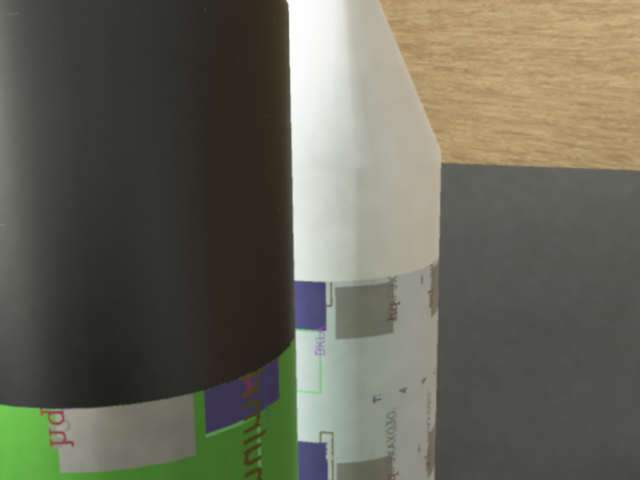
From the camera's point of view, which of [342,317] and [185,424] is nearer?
[185,424]

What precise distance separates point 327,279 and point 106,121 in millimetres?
126

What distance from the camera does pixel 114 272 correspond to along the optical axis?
17.0 centimetres

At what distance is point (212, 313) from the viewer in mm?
181

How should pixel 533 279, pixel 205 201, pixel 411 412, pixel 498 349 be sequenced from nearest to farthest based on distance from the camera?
pixel 205 201 < pixel 411 412 < pixel 498 349 < pixel 533 279

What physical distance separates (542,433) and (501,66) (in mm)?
2896

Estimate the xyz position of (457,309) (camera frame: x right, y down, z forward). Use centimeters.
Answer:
(11.2, 5.7, 72.8)

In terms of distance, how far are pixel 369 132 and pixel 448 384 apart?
33.7 cm

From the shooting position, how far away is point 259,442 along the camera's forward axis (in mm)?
198

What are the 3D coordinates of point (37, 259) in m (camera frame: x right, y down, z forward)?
(-0.053, 0.004, 0.168)

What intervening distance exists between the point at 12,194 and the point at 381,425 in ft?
0.54

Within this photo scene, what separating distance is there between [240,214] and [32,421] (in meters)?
0.06

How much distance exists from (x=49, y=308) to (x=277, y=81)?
6.6 cm

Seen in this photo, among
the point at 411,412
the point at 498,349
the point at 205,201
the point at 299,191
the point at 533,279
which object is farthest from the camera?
the point at 533,279

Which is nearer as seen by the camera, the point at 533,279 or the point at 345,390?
the point at 345,390

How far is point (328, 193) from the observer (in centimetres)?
27.1

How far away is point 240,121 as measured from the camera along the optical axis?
0.587ft

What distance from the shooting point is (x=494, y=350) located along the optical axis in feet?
2.09

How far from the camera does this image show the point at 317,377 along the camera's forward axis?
0.29 meters

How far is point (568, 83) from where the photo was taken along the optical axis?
9.834 ft

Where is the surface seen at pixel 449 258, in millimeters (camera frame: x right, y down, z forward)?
(129, 18, 886)

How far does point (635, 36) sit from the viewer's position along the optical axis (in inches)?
108.14

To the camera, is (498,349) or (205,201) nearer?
(205,201)
